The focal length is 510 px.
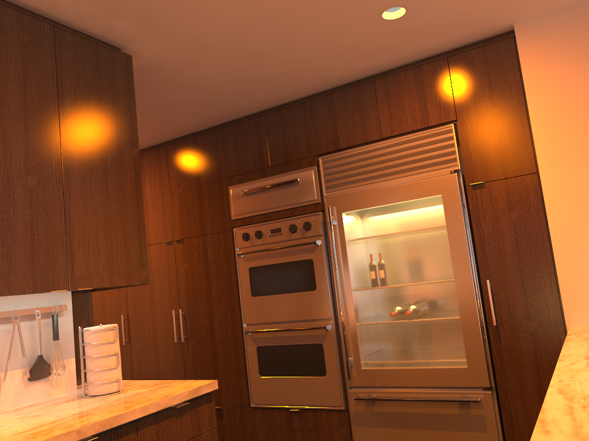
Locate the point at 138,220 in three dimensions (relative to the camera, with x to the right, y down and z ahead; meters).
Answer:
(-0.76, 0.00, 2.49)

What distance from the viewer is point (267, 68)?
10.1ft

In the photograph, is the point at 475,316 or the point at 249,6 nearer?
the point at 249,6

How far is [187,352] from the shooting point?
4005 millimetres

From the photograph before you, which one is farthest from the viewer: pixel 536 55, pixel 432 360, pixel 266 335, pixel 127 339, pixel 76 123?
pixel 127 339

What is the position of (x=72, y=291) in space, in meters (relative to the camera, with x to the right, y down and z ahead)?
(-1.13, 0.37, 2.60)

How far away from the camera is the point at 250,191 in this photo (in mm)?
3722

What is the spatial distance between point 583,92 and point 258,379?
2.71 meters

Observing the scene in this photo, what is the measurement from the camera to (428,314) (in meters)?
3.06

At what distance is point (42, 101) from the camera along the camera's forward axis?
2.14 m

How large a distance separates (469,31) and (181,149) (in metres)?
2.33

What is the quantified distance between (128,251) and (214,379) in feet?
5.91

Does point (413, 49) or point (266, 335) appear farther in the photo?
point (266, 335)

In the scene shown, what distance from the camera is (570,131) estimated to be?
2.68m

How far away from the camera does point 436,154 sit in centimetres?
308

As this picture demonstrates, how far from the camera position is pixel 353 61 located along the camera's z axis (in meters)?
3.11

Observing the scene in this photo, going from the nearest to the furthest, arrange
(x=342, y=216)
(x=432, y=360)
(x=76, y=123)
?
1. (x=76, y=123)
2. (x=432, y=360)
3. (x=342, y=216)

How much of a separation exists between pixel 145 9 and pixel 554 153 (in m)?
2.18

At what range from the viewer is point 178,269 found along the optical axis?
409 centimetres

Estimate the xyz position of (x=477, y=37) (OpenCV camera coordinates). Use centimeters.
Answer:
(106, -107, 296)

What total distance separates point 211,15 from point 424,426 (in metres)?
2.55

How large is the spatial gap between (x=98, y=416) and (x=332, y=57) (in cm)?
225
